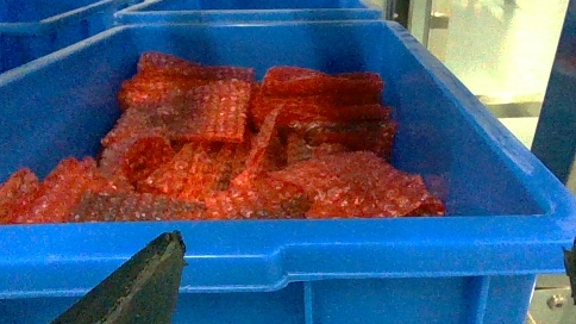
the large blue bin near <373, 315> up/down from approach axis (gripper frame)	down 84 mm
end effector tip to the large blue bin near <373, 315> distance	99 mm
